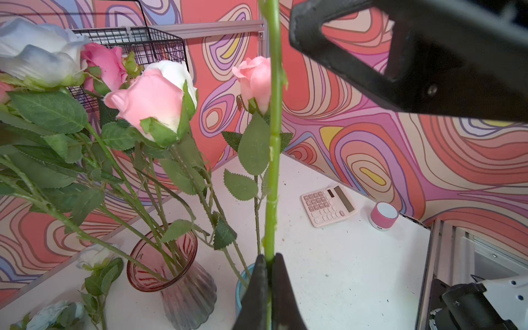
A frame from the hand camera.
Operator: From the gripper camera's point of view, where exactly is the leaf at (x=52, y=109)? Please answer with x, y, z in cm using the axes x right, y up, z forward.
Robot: -22.2, 5.2, 19.2
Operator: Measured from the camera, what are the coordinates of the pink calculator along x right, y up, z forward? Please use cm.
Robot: 20.4, -13.4, 58.9
